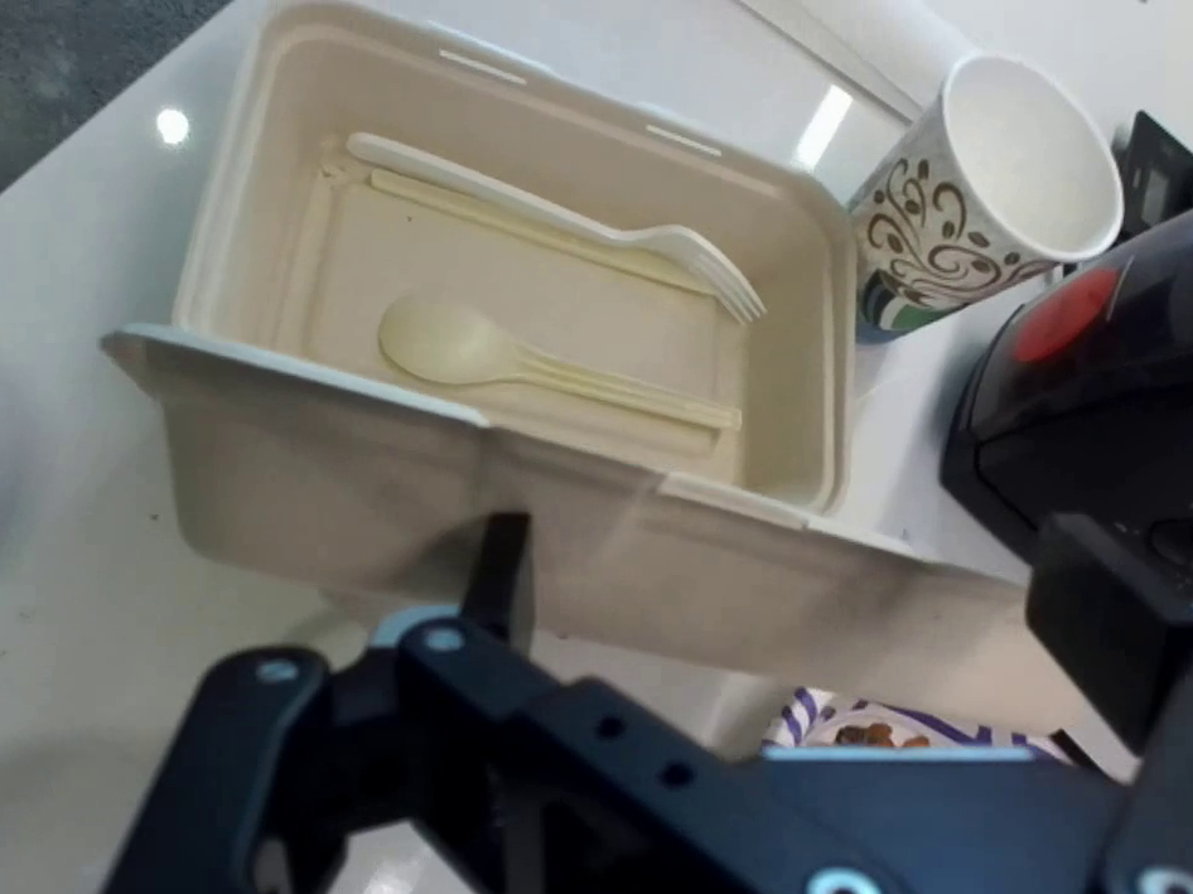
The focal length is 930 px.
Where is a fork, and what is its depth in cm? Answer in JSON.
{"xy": [670, 241], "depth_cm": 37.5}
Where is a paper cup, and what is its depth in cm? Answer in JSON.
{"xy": [984, 206], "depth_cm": 32.0}
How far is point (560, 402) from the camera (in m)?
0.355
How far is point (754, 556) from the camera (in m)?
0.174
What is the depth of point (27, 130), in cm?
117.0
